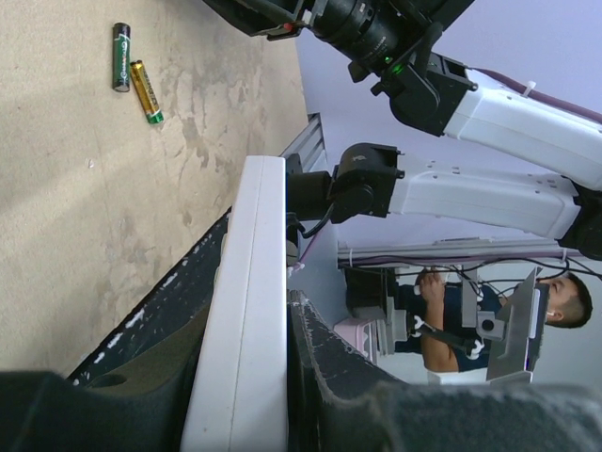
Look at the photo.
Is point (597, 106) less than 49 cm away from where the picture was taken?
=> No
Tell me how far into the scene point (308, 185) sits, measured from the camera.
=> 49.5 cm
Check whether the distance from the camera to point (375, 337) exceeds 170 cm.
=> No
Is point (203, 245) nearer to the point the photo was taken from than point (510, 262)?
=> Yes
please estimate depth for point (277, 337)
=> 9.1 cm
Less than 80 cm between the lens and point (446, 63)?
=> Yes
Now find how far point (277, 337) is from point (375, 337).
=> 87.7 cm
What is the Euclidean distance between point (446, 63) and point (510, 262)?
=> 50.9 cm
